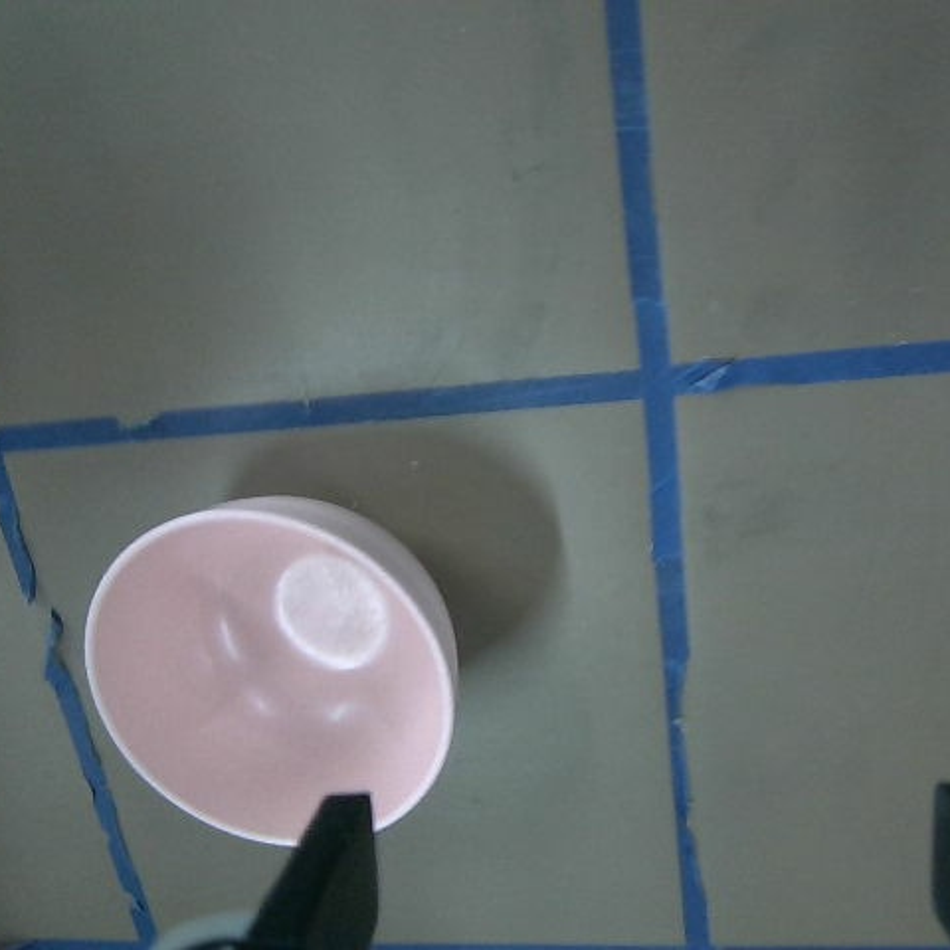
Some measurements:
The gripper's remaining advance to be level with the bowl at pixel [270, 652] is 18.0 cm.
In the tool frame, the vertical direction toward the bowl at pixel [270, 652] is down.
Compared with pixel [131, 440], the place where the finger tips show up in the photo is lower.
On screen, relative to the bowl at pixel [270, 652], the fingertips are lower.
